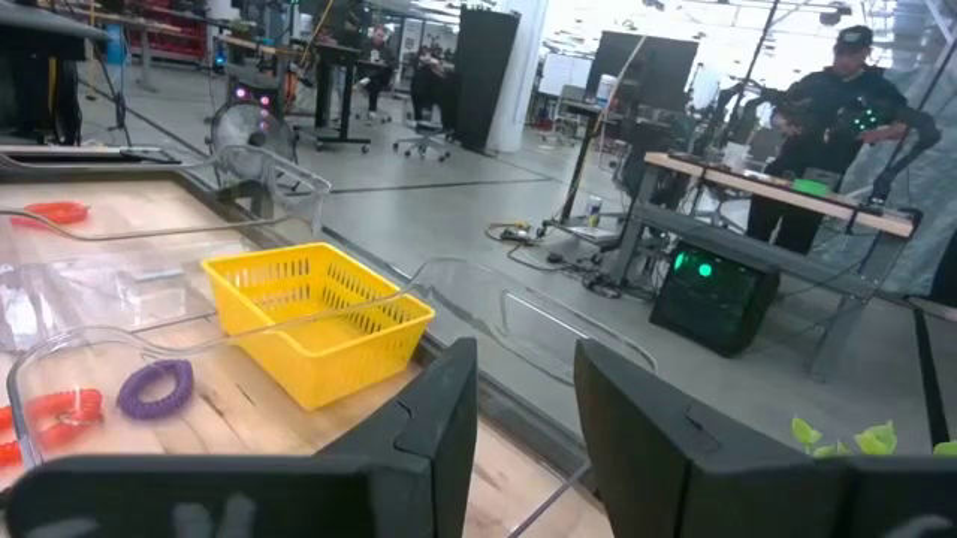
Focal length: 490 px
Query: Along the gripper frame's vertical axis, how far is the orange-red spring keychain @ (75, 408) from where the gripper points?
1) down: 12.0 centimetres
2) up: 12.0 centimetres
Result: 1
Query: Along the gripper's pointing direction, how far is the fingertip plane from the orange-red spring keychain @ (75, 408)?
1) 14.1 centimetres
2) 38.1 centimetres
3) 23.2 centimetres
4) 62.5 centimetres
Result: 1
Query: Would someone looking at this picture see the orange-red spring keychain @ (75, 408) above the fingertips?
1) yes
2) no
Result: 2
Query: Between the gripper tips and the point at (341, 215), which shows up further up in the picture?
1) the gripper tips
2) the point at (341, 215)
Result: 2
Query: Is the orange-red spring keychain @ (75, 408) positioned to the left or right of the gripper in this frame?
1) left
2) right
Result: 1
